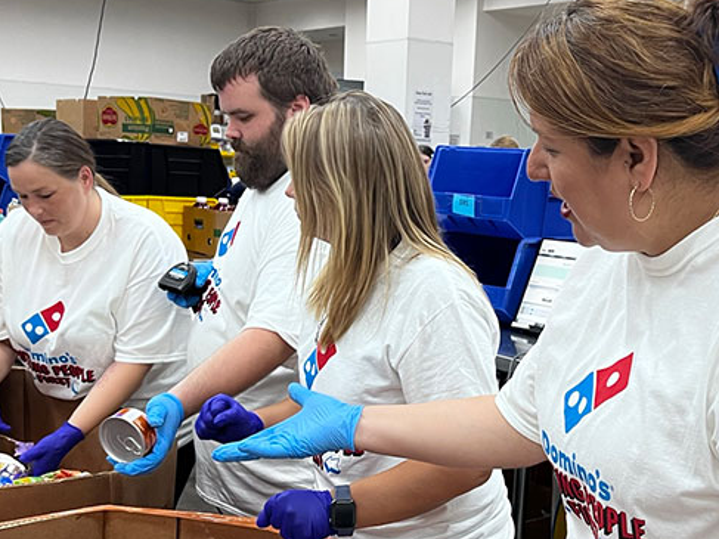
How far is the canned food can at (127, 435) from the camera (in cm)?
149.3
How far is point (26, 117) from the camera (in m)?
6.840
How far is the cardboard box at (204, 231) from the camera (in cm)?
504.3
